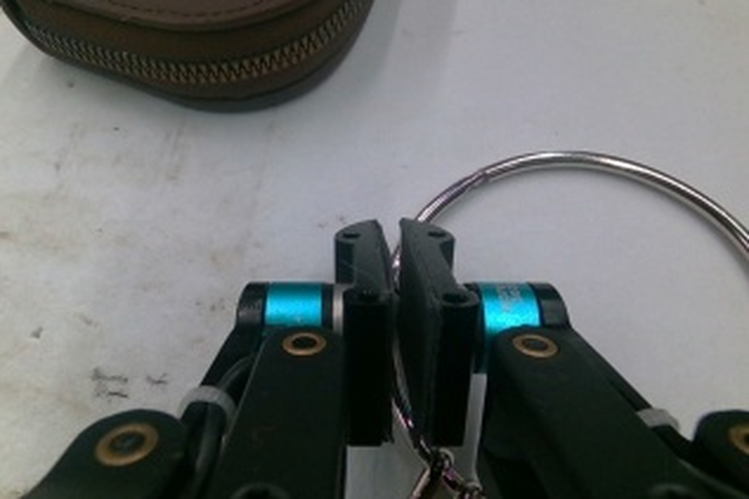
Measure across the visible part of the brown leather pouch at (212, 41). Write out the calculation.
Physical span ≈ 8.2 cm
Endpoints: (31, 41), (350, 41)
Span in pixels = 350 − 31 = 319 px
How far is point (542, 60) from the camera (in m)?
0.139
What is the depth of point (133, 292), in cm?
11.5
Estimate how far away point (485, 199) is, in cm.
12.3
